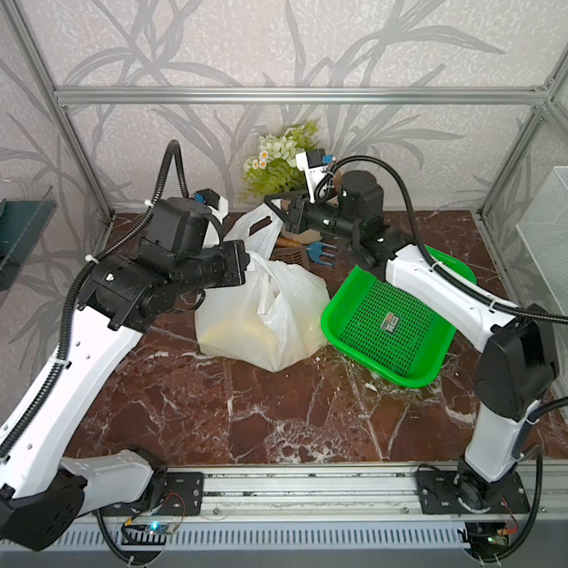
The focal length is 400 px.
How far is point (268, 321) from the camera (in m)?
0.756
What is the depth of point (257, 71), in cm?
94.3
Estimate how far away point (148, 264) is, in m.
0.473
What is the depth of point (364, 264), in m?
0.628
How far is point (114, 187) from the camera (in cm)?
119.3
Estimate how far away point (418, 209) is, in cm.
126.4
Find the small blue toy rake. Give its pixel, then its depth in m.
(312, 251), 1.113 m
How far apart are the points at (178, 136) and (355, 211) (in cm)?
63.8
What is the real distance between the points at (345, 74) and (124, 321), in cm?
79.4
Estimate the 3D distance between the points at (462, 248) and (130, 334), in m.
0.996
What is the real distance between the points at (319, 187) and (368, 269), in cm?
16.5
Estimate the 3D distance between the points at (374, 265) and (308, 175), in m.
0.194
